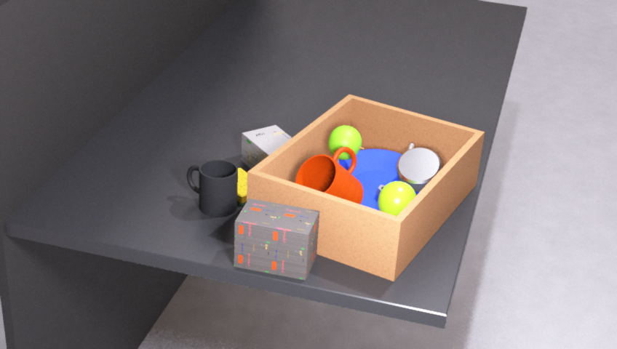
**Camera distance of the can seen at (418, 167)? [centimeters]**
188 cm

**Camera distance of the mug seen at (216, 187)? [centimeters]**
182 cm

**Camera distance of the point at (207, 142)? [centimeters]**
210 cm

